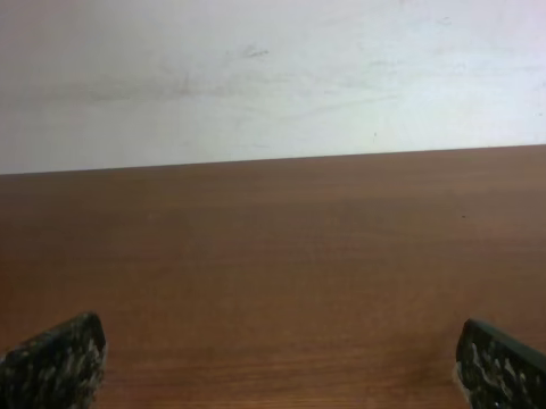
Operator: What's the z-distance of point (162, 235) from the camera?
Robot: 45.3 cm or so.
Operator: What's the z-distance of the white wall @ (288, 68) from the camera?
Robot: 55.7 cm or so.
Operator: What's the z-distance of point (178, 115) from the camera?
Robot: 60.1 cm or so.
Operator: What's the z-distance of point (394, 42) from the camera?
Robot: 53.0 cm or so.
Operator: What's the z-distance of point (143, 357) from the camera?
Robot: 30.0 cm or so.
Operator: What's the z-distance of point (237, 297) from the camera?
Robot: 35.1 cm or so.
